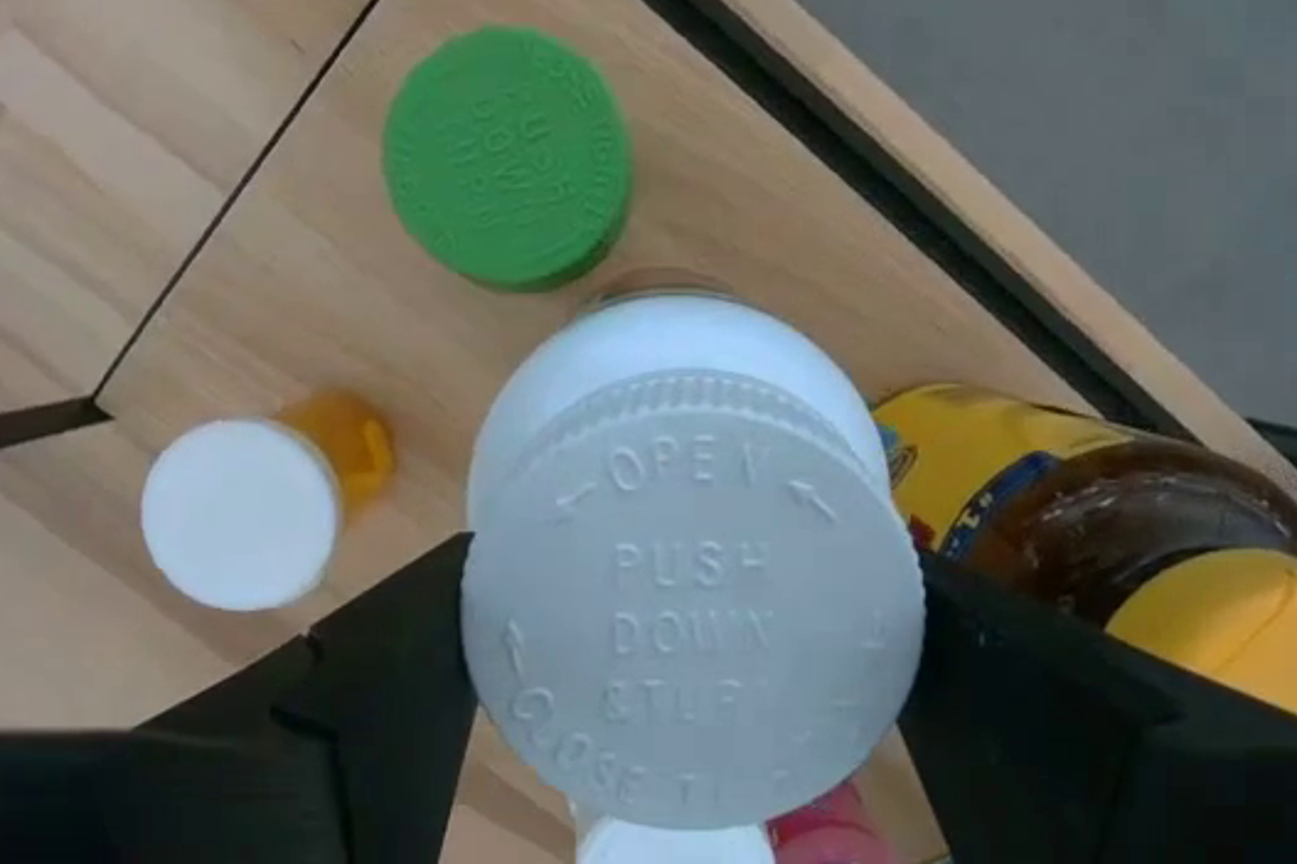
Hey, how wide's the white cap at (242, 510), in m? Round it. About 0.04 metres
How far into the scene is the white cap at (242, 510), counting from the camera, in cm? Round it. About 18 centimetres
